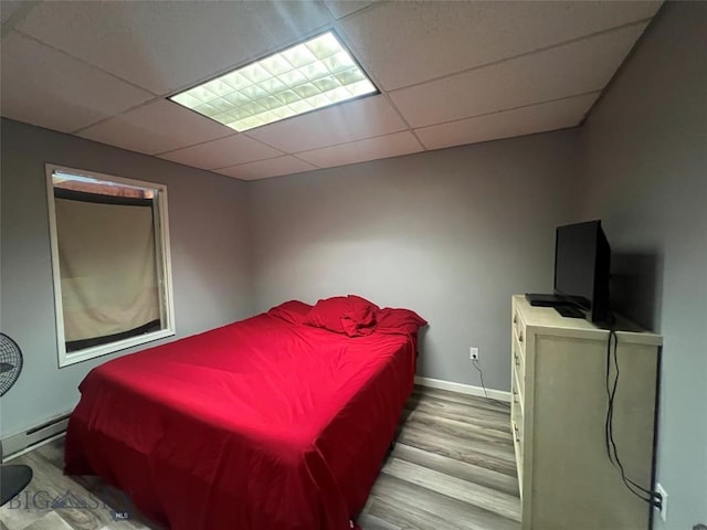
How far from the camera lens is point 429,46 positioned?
4.15 feet

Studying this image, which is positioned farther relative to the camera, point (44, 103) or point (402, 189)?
point (402, 189)

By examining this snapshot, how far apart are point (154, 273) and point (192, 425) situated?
204cm

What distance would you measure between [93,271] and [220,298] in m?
1.23

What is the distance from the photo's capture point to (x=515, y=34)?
120 cm

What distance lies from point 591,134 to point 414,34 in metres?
1.59

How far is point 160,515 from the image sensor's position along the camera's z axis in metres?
1.41

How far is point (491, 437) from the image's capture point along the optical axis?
2016mm

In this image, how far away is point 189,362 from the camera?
6.28ft

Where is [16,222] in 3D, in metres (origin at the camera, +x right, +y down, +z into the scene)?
(-2.30, -0.29, 1.92)

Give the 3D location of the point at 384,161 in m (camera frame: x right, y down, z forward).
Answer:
(0.32, -1.04, 2.85)

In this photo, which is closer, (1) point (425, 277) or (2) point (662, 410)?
(2) point (662, 410)

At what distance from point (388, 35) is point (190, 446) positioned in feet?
6.65

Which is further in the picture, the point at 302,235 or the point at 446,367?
the point at 302,235

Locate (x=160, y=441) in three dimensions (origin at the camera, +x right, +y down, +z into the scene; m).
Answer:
(-0.94, 0.86, 1.38)

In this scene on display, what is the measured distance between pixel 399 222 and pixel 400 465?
6.56 feet

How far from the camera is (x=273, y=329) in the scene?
2707mm

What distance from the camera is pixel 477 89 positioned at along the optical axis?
1.62m

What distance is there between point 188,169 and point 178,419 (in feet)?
8.45

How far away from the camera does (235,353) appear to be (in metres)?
2.10

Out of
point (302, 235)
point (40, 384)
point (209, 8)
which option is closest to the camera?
point (209, 8)

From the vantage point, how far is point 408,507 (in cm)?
150

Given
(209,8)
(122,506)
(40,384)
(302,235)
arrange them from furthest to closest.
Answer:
1. (302,235)
2. (40,384)
3. (122,506)
4. (209,8)
